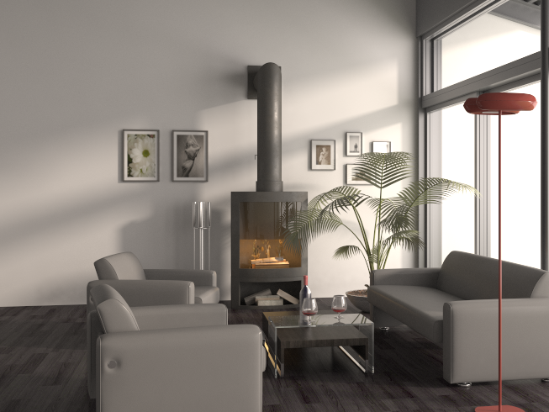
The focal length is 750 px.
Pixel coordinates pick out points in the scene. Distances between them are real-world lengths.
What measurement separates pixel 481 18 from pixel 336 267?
349 centimetres

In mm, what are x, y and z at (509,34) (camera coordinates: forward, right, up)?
(8890, 2878, 2104)

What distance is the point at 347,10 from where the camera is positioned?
8.64m

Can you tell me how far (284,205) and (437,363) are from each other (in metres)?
2.98

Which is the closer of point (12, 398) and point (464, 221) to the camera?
point (12, 398)

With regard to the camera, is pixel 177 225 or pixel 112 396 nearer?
pixel 112 396

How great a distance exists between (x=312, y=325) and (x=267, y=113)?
11.2 ft

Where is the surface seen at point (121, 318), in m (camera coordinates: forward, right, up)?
(3.89, -0.78, -0.57)

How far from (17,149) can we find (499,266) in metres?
5.85

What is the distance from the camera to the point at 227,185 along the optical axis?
8527 millimetres

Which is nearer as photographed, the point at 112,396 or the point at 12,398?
the point at 112,396

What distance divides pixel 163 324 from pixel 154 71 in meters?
4.45

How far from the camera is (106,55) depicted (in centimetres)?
834

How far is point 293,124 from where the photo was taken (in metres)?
8.60

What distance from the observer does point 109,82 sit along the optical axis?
8354 millimetres

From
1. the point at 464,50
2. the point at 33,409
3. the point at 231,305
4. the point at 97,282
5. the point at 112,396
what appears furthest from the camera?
the point at 464,50

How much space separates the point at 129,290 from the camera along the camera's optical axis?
5.93 meters

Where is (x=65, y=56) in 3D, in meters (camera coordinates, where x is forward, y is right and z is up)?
(8.29, -2.27, 1.63)

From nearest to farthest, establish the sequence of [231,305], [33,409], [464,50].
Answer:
1. [33,409]
2. [231,305]
3. [464,50]

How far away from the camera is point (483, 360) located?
468 centimetres

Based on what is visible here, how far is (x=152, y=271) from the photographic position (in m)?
6.75

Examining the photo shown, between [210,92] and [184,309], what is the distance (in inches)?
169

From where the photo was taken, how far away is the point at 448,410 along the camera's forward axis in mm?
4218
